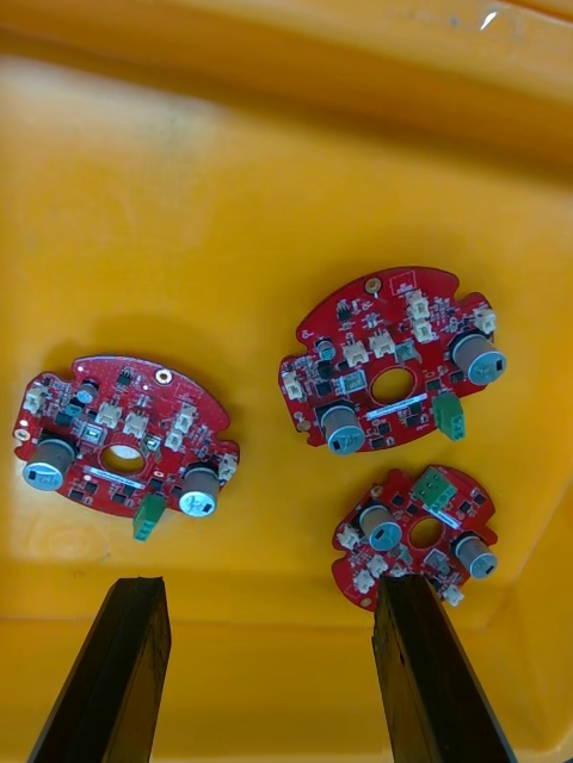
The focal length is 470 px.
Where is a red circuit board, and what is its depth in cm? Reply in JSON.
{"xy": [47, 403], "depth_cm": 18.5}
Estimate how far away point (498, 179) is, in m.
0.177
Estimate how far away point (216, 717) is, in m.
0.237
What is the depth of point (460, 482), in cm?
23.6
